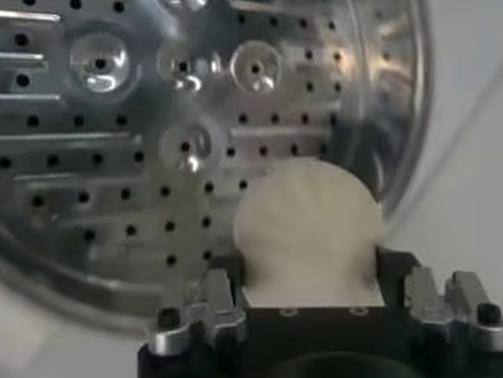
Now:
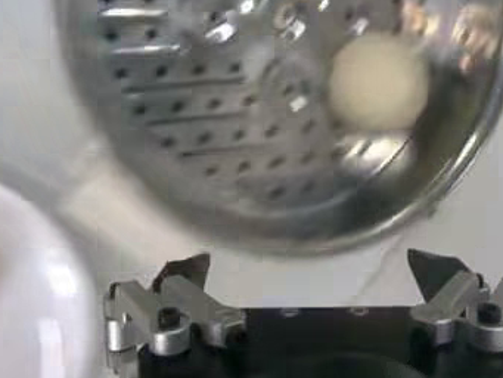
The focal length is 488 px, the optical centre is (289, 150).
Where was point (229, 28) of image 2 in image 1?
[116, 77]
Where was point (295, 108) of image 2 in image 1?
[192, 166]
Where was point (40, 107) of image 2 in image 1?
out of view
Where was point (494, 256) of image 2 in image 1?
hidden
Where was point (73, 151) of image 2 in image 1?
out of view
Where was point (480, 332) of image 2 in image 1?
on the gripper
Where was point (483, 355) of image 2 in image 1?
on the gripper
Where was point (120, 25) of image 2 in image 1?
out of view
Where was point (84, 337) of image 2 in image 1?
out of view
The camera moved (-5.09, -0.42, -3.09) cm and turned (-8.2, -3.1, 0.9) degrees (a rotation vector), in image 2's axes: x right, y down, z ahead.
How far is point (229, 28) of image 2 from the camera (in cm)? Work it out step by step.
Same point in image 1: (116, 77)
Lens distortion: small
Corrected for the turn = (116, 77) rotated by (8.2, 3.1, -0.9) degrees = (139, 8)
Shift in x = 139 - 229 = -90 px
Pixels from centre = 139 - 289 = -150 px
Depth = (focal length * move right - pixels from centre * move ahead) / shift = (488 * (-5.09) - (-150) * (-3.09)) / (-90) = (-2483.92 - 463.5) / (-90) = -2947.42 / (-90) = 32.7 cm
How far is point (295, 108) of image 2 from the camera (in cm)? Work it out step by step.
Same point in image 1: (192, 166)
Lens distortion: small
Corrected for the turn = (192, 166) rotated by (8.2, 3.1, -0.9) degrees = (218, 97)
Shift in x = 218 - 295 = -77 px
Pixels from centre = 218 - 289 = -71 px
Depth = (focal length * move right - pixels from centre * move ahead) / shift = (488 * (-5.09) - (-71) * (-3.09)) / (-77) = (-2483.92 - 219.39) / (-77) = -2703.31 / (-77) = 35.1 cm
